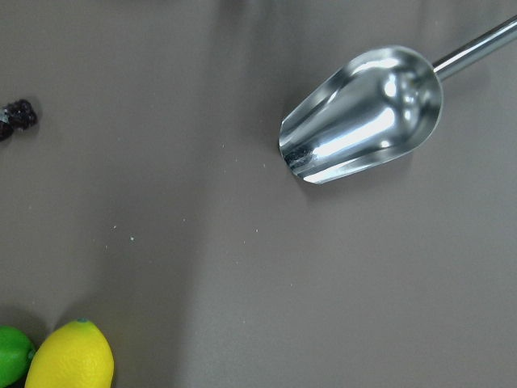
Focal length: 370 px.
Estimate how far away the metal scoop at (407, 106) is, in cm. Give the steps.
Actual size ~ 9.2 cm
Edges: (383, 46), (422, 143)
Size in pixels = sqrt((422 - 383)**2 + (143 - 46)**2) = 105 px
Depth = focal length * actual size / size in pixels = 370 * 9.2 / 105 = 32.4 cm
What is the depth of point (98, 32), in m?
0.357
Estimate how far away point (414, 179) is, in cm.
37.0
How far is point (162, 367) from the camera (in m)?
0.351
